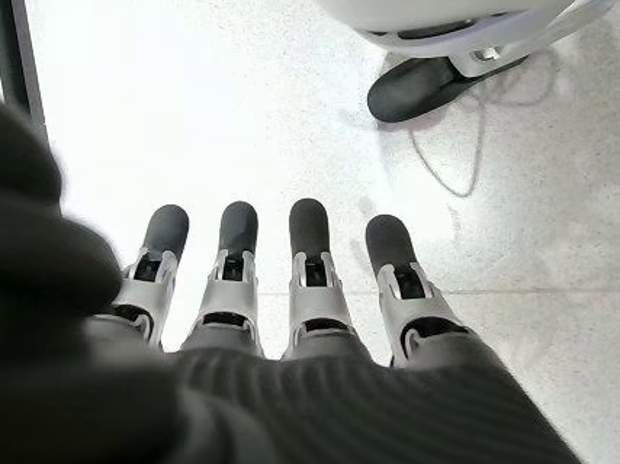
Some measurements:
The 3D distance between the spot at (x=494, y=106) and the spot at (x=521, y=90) comes to 3.1 cm.
The distance from the camera to the spot at (x=494, y=106) comes out to 54.5 cm.
The segment joining the spot at (x=325, y=126) and the spot at (x=426, y=213) has a length of 17.2 cm.
The distance of the spot at (x=163, y=48) from the spot at (x=301, y=81) is about 22.1 cm.
From where the picture was taken, the spot at (x=325, y=126) is about 59.5 cm away.
